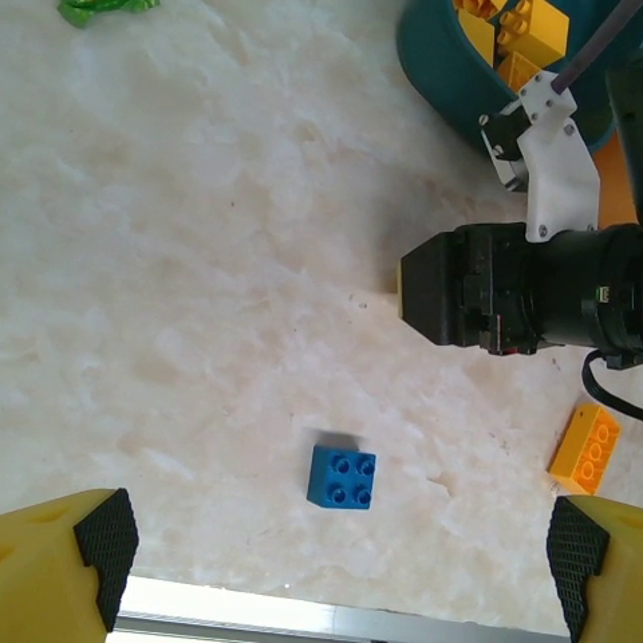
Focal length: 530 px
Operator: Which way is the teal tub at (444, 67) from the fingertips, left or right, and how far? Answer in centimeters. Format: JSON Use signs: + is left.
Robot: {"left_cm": -6.3}
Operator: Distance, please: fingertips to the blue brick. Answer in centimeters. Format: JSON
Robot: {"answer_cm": 20.3}
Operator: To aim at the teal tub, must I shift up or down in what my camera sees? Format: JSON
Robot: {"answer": "up"}
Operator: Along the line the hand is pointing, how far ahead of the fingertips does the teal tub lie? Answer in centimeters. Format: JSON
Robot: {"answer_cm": 29.5}
